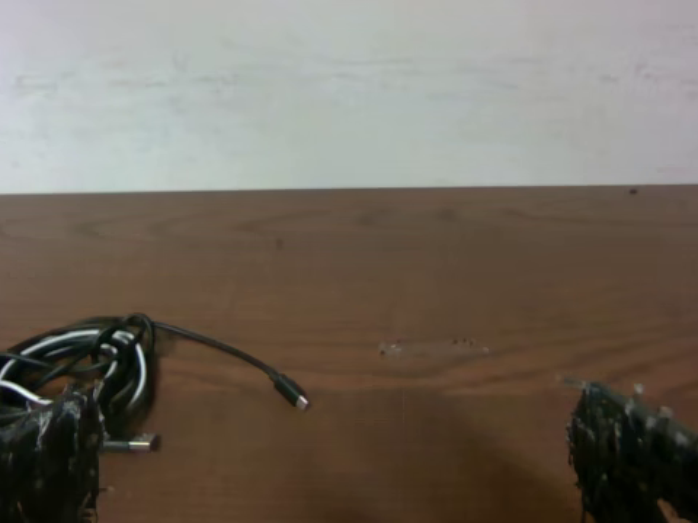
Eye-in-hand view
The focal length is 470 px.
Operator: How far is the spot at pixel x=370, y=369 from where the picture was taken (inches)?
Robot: 13 in
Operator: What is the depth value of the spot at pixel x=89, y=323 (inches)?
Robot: 14 in
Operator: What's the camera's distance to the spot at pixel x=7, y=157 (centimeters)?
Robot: 59 cm
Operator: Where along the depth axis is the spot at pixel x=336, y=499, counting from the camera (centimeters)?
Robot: 25 cm
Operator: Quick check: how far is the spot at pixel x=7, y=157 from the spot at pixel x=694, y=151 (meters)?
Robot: 0.85 m
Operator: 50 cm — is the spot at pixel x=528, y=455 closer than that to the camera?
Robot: yes
